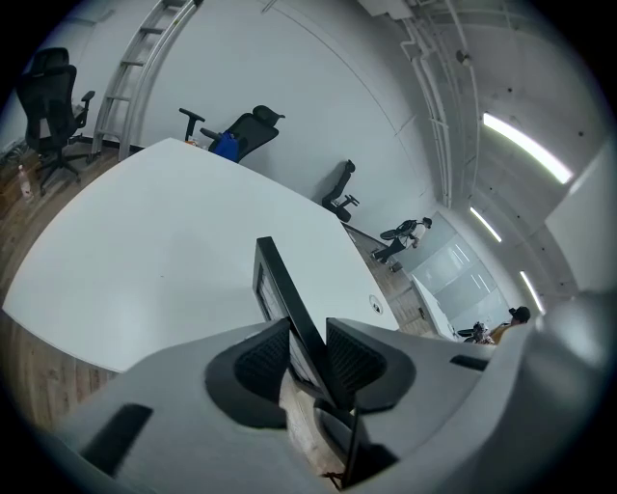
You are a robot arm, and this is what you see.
1. Give the depth of pixel column 192, row 319 relative to the camera.
a) 13.4 centimeters
b) 8.8 centimeters
a
2. Give the depth of pixel column 240, row 124 relative to the camera.
a) 60.7 centimeters
b) 105.3 centimeters
b
3. Give the depth of pixel column 202, row 161 relative to the camera.
a) 34.1 centimeters
b) 70.3 centimeters
a
4. Give the depth of pixel column 179, row 176 relative to the camera.
a) 25.2 centimeters
b) 18.0 centimeters
a
5. Give the depth of pixel column 381, row 198 relative to the camera.
a) 306.6 centimeters
b) 628.7 centimeters
a
6. Give the depth of pixel column 227, row 281 relative to the camera.
a) 19.5 centimeters
b) 28.0 centimeters
a
7. What's the camera's distance to pixel column 407, row 272?
a) 227.3 centimeters
b) 459.6 centimeters
b
8. Length of the straight line joining pixel column 381, row 198 and pixel column 227, row 281?
a) 360.5 centimeters
b) 178.8 centimeters
a
